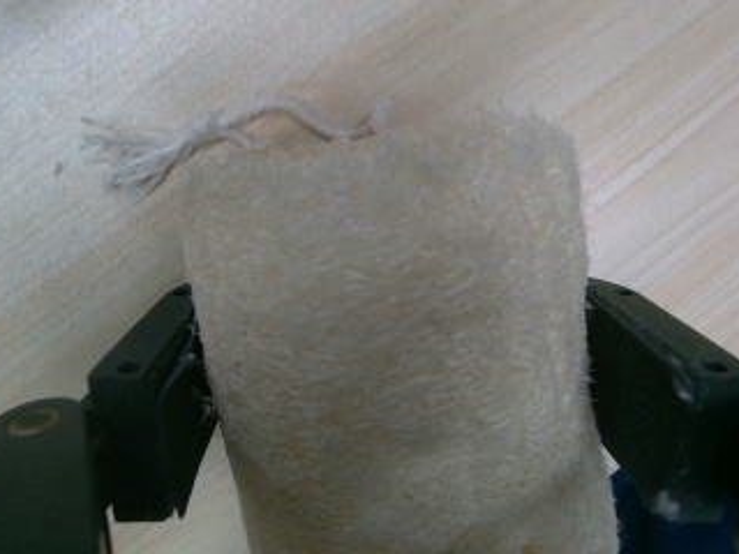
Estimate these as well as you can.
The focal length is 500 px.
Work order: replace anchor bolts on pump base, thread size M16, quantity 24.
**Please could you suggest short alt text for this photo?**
Gripper around fuzzy beige fabric on wood-grain surface

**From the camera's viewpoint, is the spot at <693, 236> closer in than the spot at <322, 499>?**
no

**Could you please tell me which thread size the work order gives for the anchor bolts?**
M16

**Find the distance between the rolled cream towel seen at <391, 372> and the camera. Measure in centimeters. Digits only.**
6.8

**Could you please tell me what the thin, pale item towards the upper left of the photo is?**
It is a pale string or cord with a frayed end.

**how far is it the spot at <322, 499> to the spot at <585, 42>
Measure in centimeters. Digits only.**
11.2

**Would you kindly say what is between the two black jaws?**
A fuzzy beige cloth-like item

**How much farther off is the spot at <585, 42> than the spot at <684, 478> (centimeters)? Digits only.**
4.7

